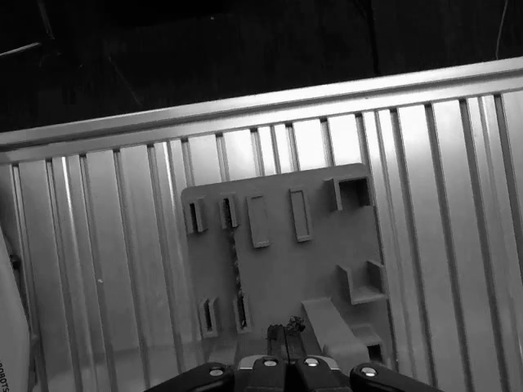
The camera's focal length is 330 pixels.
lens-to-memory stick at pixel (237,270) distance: 13.9in
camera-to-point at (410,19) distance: 46.4in
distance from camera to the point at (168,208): 14.4in
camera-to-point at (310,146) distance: 14.3in
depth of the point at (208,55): 46.3in
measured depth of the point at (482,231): 14.2in
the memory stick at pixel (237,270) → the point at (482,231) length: 11.0in
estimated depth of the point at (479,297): 14.2in
